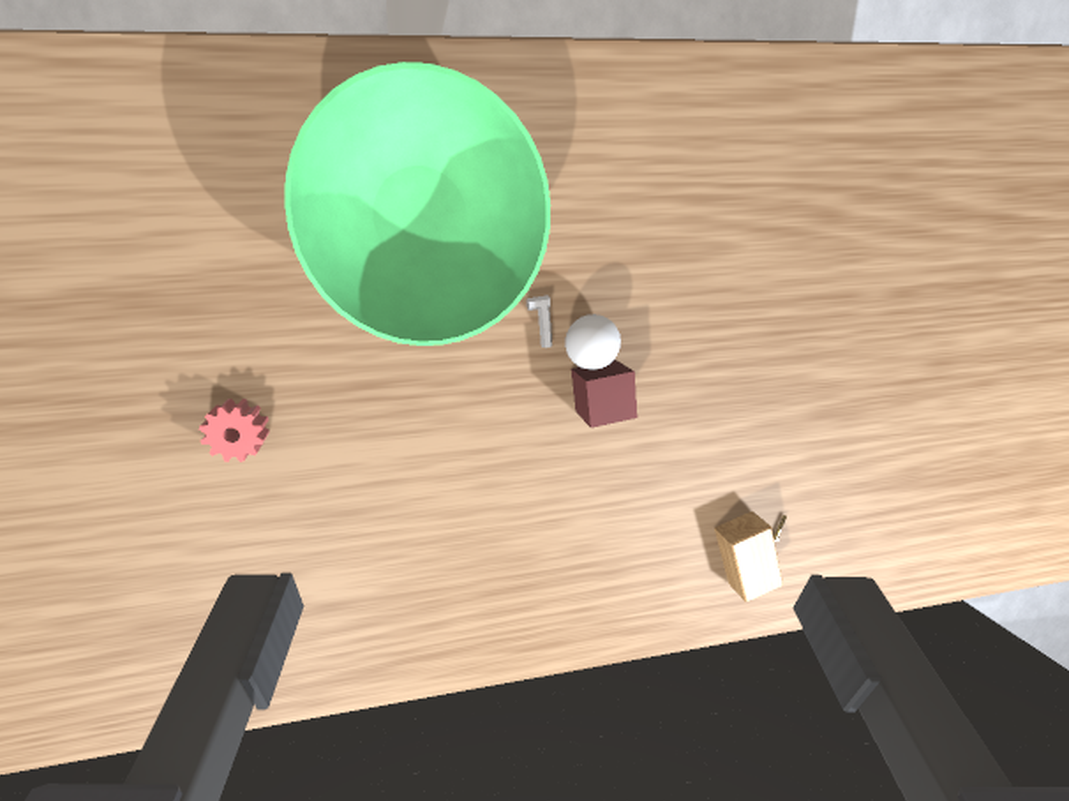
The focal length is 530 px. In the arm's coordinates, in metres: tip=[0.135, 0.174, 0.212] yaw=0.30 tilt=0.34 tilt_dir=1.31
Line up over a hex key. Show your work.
Hex key: at (542, 318)
Going straight down, the gripper lands at: (447, 341)
Gap right in the image ≈ 0.076 m
Gap up in the image ≈ 0.006 m
Image right, in the arm's axes = (cos(yaw), sin(yaw)) = (cos(0.30), sin(0.30)) = (0.955, 0.296)
Image up, in the arm's axes = (-sin(yaw), cos(yaw)) = (-0.296, 0.955)
Move = gap right × image right + gap up × image up = 0.076 × (0.955, 0.296) + 0.006 × (-0.296, 0.955) = (0.071, 0.028) m
Target = tip + move = (0.135, 0.174) + (0.071, 0.028) = (0.206, 0.202) m
Length of the move = √(0.071² + 0.028²) = 0.076 m
Lined up to begin with (within 0.02 m)? 0.076 ≥ 0.02, so no
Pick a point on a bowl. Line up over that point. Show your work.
Bowl: at (417, 203)
Going straight down, the gripper lands at: (447, 341)
Gap right in the image ≈ -0.014 m
Gap up in the image ≈ 0.085 m
Image right, in the arm's axes = (cos(yaw), sin(yaw)) = (cos(0.30), sin(0.30)) = (0.955, 0.296)
Image up, in the arm's axes = (-sin(yaw), cos(yaw)) = (-0.296, 0.955)
Move = gap right × image right + gap up × image up = -0.014 × (0.955, 0.296) + 0.085 × (-0.296, 0.955) = (-0.039, 0.077) m
Target = tip + move = (0.135, 0.174) + (-0.039, 0.077) = (0.096, 0.251) m
Length of the move = √((-0.039)² + 0.077²) = 0.086 m
Lined up to begin with (within 0.02 m)? 0.086 ≥ 0.02, so no
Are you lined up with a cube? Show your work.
Cube: at (604, 394)
Going straight down, the gripper lands at: (447, 341)
Gap right in the image ≈ 0.117 m
Gap up in the image ≈ -0.047 m
Image right, in the arm's axes = (cos(yaw), sin(yaw)) = (cos(0.30), sin(0.30)) = (0.955, 0.296)
Image up, in the arm's axes = (-sin(yaw), cos(yaw)) = (-0.296, 0.955)
Move = gap right × image right + gap up × image up = 0.117 × (0.955, 0.296) + (-0.047) × (-0.296, 0.955) = (0.126, -0.010) m
Target = tip + move = (0.135, 0.174) + (0.126, -0.010) = (0.261, 0.164) m
Length of the move = √(0.126² + (-0.010)²) = 0.126 m
Lined up (within 0.02 m)? 0.126 ≥ 0.02, so no
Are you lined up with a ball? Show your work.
Ball: at (593, 341)
Going straight down, the gripper lands at: (447, 341)
Gap right in the image ≈ 0.106 m
Gap up in the image ≈ -0.007 m
Image right, in the arm's axes = (cos(yaw), sin(yaw)) = (cos(0.30), sin(0.30)) = (0.955, 0.296)
Image up, in the arm's axes = (-sin(yaw), cos(yaw)) = (-0.296, 0.955)
Move = gap right × image right + gap up × image up = 0.106 × (0.955, 0.296) + (-0.007) × (-0.296, 0.955) = (0.103, 0.025) m
Target = tip + move = (0.135, 0.174) + (0.103, 0.025) = (0.238, 0.199) m
Length of the move = √(0.103² + 0.025²) = 0.106 m
Lined up (within 0.02 m)? 0.106 ≥ 0.02, so no
